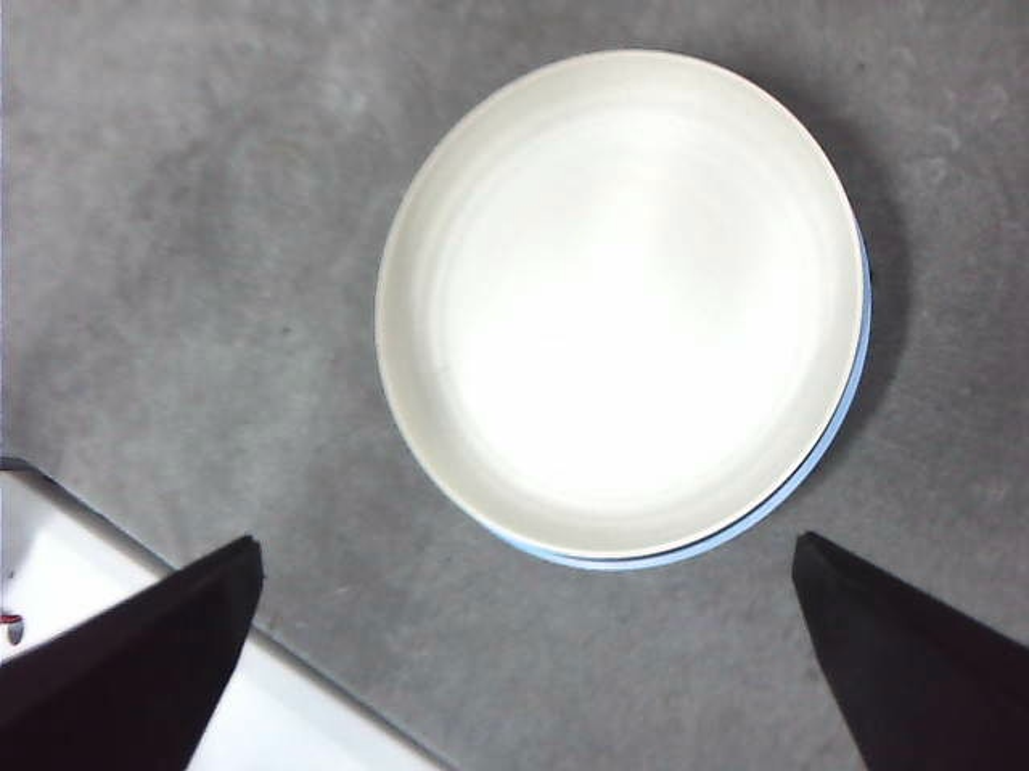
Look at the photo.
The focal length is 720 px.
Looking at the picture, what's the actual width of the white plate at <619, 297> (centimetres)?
20.5 cm

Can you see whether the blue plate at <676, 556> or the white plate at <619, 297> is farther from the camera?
the white plate

